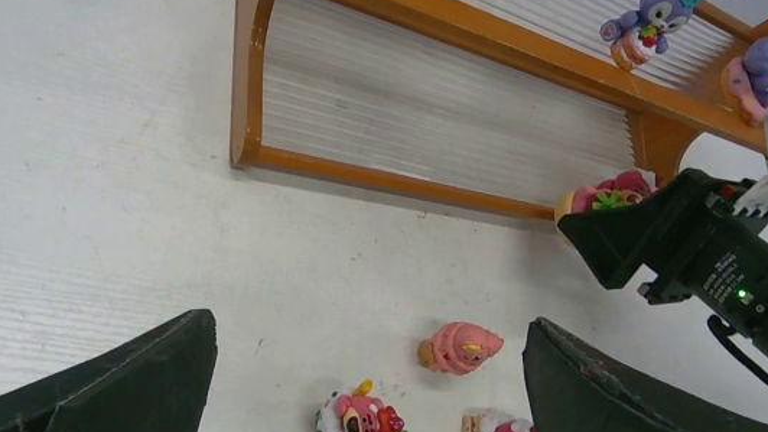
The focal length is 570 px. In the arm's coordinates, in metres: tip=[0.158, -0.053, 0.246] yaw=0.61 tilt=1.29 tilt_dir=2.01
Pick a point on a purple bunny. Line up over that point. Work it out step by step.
Purple bunny: pixel (667, 3)
Where the gripper would land: (181, 406)
Offset right in the picture ≈ 0.236 m
Offset up in the picture ≈ 0.259 m
Picture right, in the arm's axes = (cos(yaw), sin(yaw)) = (cos(0.61), sin(0.61)) = (0.820, 0.573)
Picture up, in the arm's axes = (-sin(yaw), cos(yaw)) = (-0.573, 0.820)
Move = offset right × picture right + offset up × picture up = 0.236 × (0.820, 0.573) + 0.259 × (-0.573, 0.820) = (0.045, 0.348) m
Goal = tip + move = (0.158, -0.053) + (0.045, 0.348) = (0.203, 0.295) m
Length of the move = √(0.045² + 0.348²) = 0.351 m
Already lined up (within 0.02 m)? 0.351 ≥ 0.02, so no
